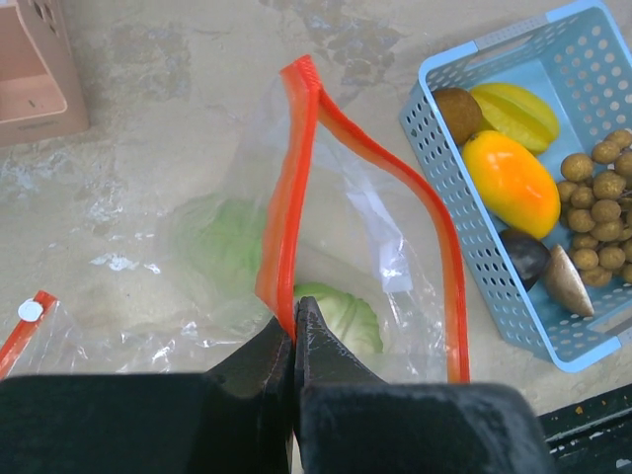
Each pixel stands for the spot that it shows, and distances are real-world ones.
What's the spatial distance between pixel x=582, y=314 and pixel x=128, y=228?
~43.5 cm
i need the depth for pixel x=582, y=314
~36.0 cm
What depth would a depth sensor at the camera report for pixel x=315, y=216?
~38.4 cm
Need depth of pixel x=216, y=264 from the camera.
~36.2 cm
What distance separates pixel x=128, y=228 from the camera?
~35.8 cm
